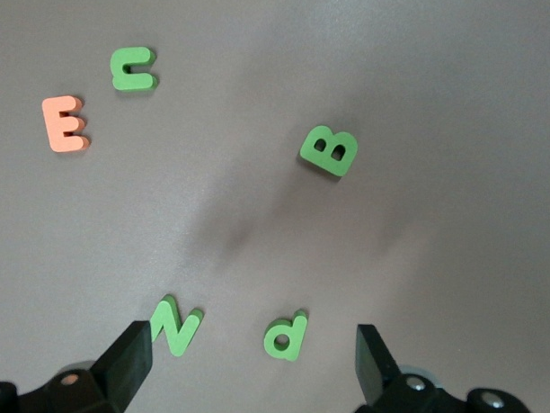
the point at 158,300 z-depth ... 22.9cm.
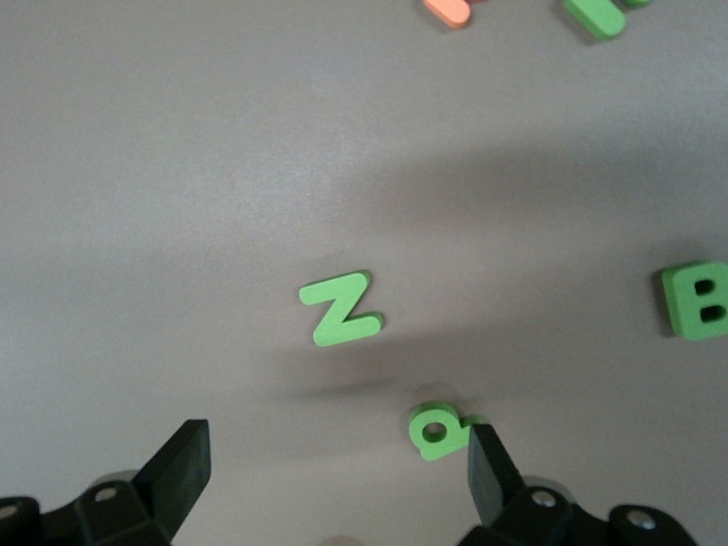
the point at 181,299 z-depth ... 21.3cm.
